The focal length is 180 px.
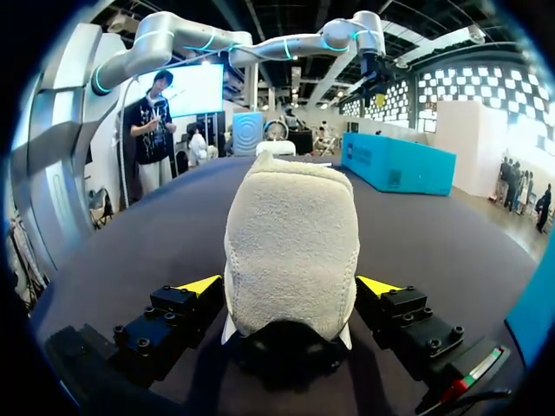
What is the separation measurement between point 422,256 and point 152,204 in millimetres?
527

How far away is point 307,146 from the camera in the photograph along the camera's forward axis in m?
2.709

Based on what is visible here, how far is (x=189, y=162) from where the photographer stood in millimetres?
3477

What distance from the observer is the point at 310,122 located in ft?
20.079

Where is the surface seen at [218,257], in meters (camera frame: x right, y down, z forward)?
(-0.083, 0.052, 0.197)

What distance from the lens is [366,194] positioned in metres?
0.402

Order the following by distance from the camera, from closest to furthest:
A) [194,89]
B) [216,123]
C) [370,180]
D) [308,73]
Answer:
[370,180], [194,89], [216,123], [308,73]

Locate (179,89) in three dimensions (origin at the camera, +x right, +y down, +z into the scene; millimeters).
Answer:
(-1248, -1400, 1433)

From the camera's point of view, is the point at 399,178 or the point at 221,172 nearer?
the point at 399,178

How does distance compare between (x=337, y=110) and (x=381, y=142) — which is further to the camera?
(x=337, y=110)

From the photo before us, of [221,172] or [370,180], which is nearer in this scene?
[370,180]

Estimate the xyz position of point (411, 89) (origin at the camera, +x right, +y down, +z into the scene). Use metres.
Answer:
(4.101, -4.144, 4.027)

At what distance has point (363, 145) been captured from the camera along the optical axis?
49.7 cm

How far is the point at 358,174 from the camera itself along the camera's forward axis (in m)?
0.554

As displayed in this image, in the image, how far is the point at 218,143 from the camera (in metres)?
3.907

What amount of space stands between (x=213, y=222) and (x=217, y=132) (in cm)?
437.7

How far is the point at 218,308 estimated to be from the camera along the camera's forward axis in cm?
10.6

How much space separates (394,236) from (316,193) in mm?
243

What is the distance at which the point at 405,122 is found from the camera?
4848mm

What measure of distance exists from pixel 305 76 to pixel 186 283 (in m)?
8.467

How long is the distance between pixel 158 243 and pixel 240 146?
3171 millimetres

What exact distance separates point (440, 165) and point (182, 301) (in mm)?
614

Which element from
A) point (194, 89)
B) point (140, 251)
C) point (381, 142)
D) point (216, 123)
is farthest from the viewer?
point (216, 123)
